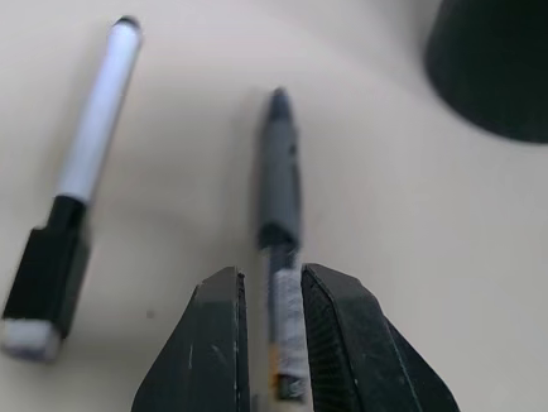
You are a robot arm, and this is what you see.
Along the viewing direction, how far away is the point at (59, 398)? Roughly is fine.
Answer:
Roughly 0.10 meters from the viewpoint.
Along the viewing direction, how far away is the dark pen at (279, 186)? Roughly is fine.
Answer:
Roughly 0.12 meters from the viewpoint.
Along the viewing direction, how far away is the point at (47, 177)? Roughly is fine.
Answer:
Roughly 0.13 meters from the viewpoint.
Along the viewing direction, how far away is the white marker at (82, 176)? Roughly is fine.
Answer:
Roughly 0.13 meters from the viewpoint.
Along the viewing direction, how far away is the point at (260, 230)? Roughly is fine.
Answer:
Roughly 0.12 meters from the viewpoint.
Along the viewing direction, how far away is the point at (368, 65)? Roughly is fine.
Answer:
Roughly 0.17 meters from the viewpoint.
